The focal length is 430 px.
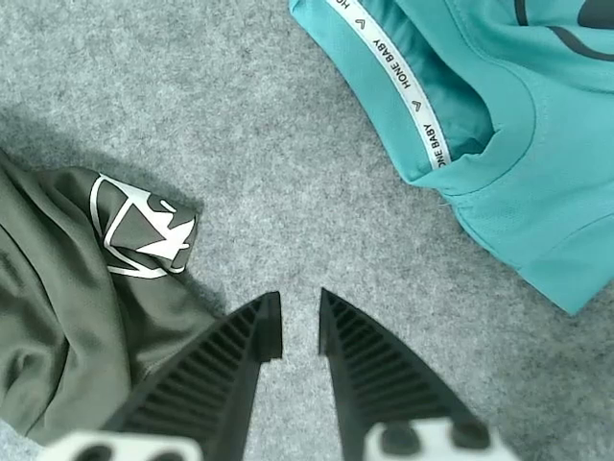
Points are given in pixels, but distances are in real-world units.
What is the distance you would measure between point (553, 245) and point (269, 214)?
5.67 inches

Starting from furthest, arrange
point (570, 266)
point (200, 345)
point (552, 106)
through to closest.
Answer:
point (570, 266), point (552, 106), point (200, 345)

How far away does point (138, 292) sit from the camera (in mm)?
229

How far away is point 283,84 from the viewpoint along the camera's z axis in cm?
22.3

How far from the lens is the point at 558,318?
0.231 m

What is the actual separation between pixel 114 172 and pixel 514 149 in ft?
0.672

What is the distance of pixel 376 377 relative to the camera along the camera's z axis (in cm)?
9.3

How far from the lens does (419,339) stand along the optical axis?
0.240m

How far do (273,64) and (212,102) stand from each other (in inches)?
1.47

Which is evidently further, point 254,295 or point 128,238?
point 254,295

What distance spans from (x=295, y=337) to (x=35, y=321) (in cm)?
13.3

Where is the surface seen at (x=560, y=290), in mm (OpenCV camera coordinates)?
(130, 30, 221)

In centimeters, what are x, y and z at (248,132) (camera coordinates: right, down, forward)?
(-3.0, -5.2, 22.8)

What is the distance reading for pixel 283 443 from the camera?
259 millimetres

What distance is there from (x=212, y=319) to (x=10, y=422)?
117mm

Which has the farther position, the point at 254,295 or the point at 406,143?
the point at 254,295

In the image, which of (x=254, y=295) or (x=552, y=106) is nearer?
(x=552, y=106)

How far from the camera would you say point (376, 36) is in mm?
209

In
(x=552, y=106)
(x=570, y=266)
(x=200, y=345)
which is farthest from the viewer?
(x=570, y=266)

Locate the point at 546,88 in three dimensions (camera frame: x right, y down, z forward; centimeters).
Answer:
(10.7, -6.3, 19.3)

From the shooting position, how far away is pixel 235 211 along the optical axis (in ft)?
0.774

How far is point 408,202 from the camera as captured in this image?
22.7 centimetres

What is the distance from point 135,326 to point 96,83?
5.16 inches
